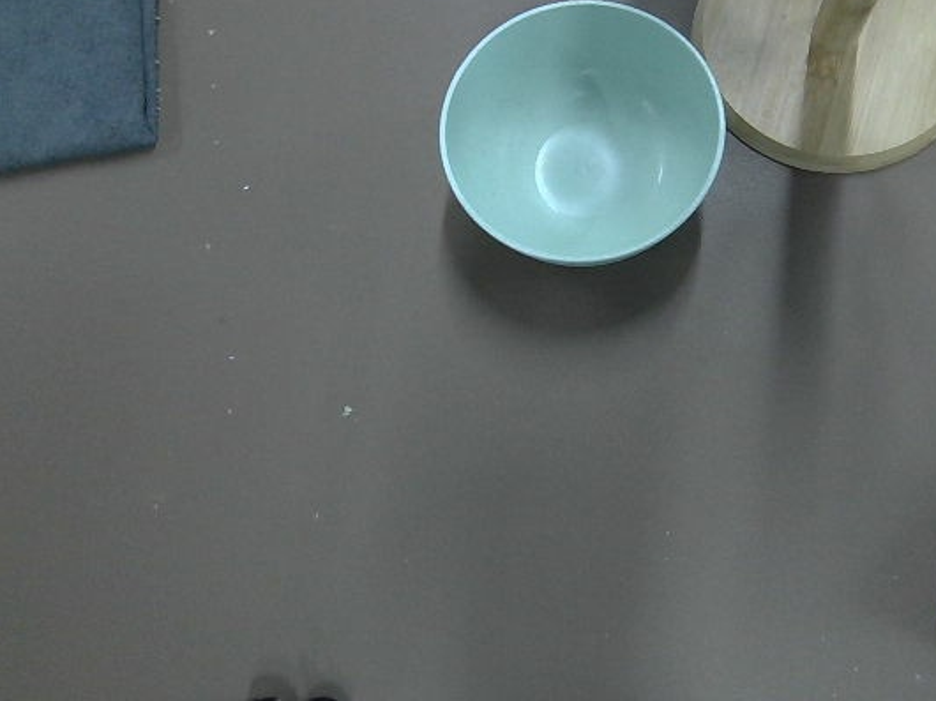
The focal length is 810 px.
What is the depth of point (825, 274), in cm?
41.3
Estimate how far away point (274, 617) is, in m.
0.388
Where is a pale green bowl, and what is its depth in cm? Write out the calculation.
Position in the image: (585, 110)
Opposite edges: (458, 70), (706, 194)
Apparent size = sqrt((706 - 458)^2 + (194 - 70)^2) = 277 px
Physical size ≈ 13.2 cm
Depth = focal length * physical size / apparent size = 810 * 13.2 / 277 = 38.6 cm
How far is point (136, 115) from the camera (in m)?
0.452
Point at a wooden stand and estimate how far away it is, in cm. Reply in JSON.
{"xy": [836, 34], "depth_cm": 41.1}
